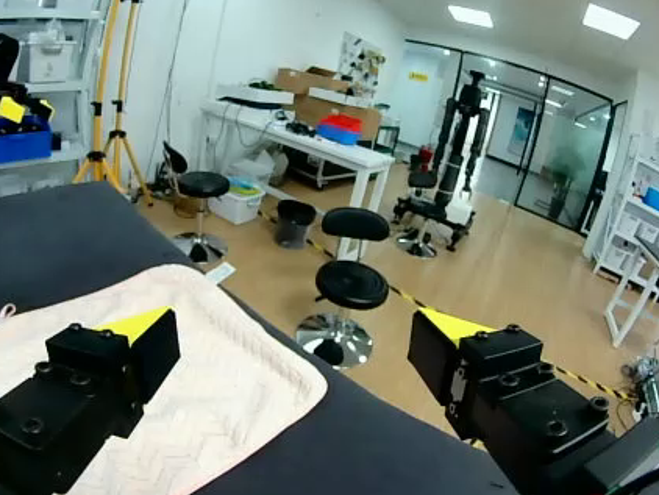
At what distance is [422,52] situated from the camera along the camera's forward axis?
3.820 metres

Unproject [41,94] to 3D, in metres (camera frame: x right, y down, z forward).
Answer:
(-1.687, -0.841, 1.211)

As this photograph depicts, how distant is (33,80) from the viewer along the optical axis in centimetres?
105.2

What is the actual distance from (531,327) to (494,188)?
268.6cm

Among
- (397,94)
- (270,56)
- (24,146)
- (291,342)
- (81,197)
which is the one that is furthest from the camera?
(397,94)

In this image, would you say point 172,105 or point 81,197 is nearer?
point 81,197

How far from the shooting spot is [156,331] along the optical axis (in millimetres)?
87

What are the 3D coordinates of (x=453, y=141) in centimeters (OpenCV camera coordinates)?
(97.3, -78.5, 231.6)

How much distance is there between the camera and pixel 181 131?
6.999 feet

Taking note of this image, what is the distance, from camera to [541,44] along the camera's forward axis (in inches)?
99.96

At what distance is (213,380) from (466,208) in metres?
2.629

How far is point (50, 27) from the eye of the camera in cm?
97.3

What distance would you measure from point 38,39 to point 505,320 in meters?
3.124

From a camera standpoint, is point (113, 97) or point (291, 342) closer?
point (291, 342)

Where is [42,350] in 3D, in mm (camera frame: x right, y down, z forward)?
(-366, 155, 295)

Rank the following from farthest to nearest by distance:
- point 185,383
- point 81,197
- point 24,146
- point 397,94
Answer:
point 397,94, point 24,146, point 81,197, point 185,383

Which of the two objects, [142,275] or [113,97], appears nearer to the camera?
[142,275]

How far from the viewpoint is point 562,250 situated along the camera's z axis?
2973mm

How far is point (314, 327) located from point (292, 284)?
0.329 metres

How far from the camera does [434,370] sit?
0.095 m

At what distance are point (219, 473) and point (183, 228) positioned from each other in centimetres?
187.3

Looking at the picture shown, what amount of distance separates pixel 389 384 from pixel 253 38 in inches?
100.80

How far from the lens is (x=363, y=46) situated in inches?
129.01
